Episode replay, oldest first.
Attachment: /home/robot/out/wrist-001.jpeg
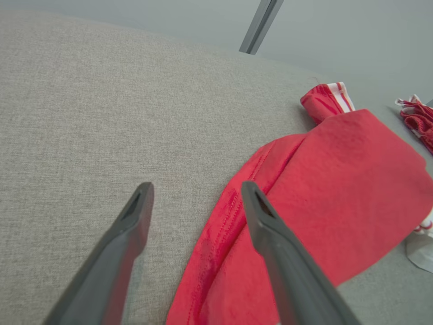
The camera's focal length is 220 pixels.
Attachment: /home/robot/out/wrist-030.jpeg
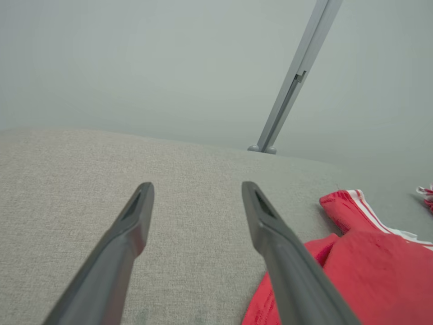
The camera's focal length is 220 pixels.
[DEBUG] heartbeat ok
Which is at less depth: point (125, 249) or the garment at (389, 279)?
Point (125, 249).

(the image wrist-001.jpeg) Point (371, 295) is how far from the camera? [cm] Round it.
Approximately 20cm.

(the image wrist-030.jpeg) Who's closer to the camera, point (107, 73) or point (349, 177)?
Point (349, 177).

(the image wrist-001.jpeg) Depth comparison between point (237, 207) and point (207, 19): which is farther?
Point (207, 19).

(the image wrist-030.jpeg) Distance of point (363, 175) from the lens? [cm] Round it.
Approximately 51cm.

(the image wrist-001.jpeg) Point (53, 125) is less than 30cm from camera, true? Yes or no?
Yes.

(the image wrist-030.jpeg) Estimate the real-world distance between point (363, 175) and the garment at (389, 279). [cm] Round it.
Approximately 38cm.

